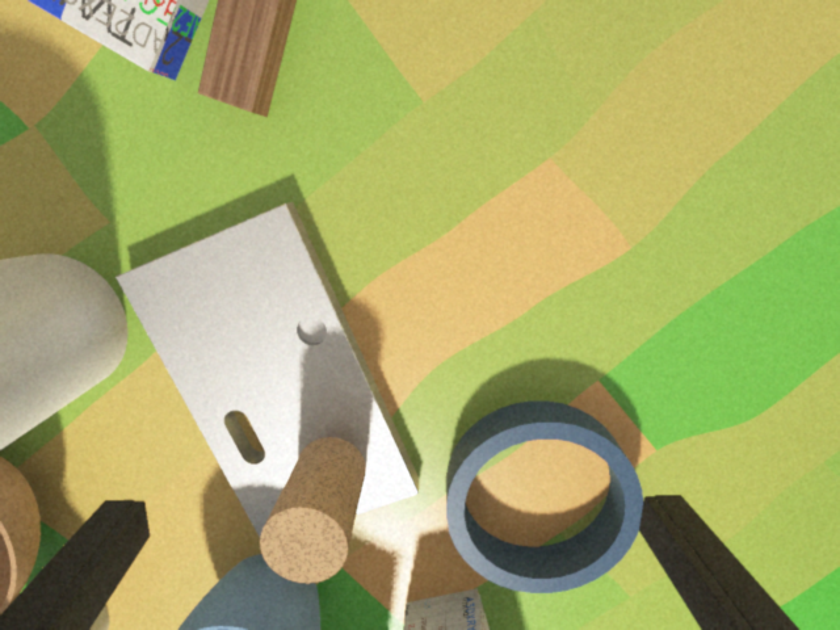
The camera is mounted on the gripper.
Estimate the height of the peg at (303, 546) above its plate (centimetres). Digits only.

5.7

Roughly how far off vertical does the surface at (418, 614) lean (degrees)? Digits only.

0

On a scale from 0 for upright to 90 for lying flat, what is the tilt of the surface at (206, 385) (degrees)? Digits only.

90

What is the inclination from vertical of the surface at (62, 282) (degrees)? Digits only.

2

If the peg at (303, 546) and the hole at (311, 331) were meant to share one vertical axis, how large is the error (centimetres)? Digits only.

7.1

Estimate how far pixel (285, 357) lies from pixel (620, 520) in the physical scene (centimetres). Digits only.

17.8

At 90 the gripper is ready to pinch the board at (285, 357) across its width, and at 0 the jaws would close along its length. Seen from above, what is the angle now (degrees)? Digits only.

67

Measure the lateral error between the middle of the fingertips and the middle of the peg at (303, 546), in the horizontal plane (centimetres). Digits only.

8.1

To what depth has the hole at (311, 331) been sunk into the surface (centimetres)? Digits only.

0.4

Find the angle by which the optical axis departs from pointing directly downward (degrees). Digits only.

15

